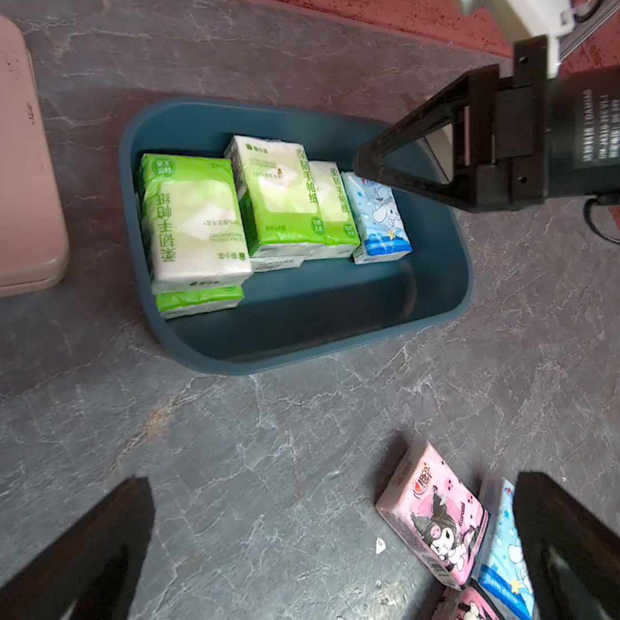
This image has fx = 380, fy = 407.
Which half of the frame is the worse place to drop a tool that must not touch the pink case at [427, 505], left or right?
right
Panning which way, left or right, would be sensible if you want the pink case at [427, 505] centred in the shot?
right
